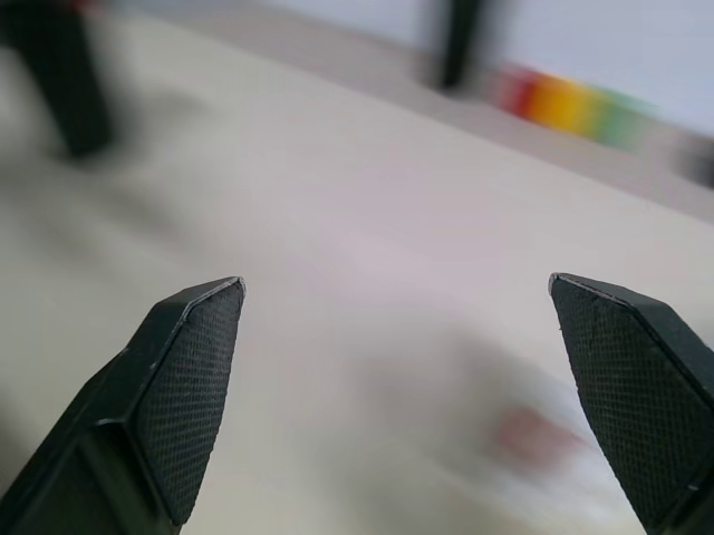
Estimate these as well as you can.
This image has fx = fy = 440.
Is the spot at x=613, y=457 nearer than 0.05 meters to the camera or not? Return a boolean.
false
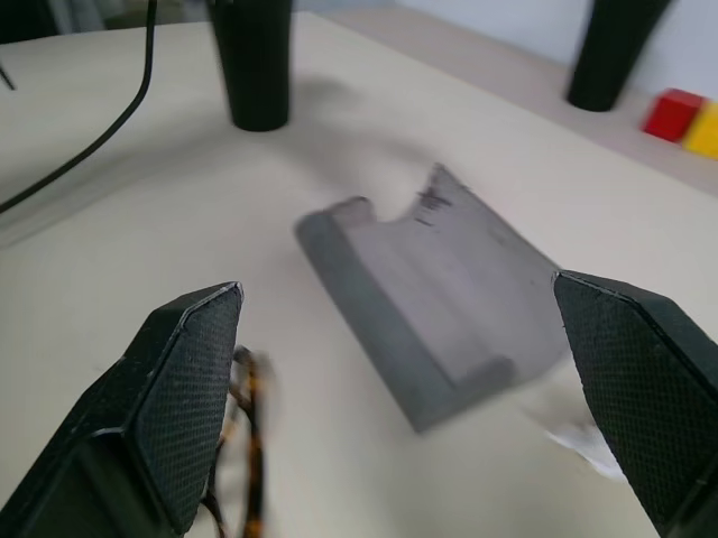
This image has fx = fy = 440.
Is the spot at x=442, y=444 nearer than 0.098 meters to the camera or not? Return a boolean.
false
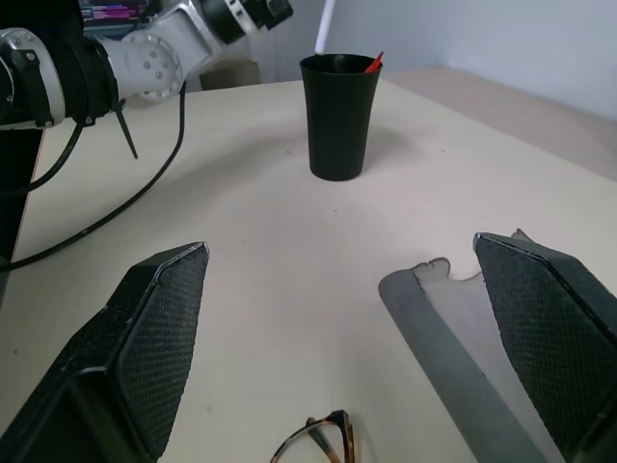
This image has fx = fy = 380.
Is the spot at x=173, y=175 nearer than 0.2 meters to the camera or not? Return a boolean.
false
